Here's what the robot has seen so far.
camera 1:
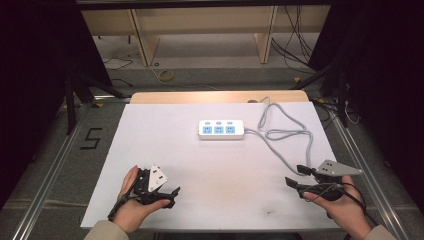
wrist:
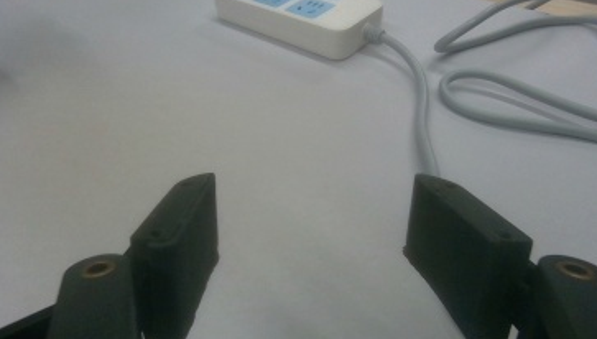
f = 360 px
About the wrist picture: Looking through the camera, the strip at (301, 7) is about 32.3 cm away.
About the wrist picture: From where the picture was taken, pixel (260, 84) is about 29.7 cm away.
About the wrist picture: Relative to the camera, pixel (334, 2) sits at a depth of 32.7 cm.
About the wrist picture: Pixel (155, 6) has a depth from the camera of 41.5 cm.
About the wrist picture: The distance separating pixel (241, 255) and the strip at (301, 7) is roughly 23.6 cm.
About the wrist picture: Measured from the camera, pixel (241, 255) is 19.1 cm away.
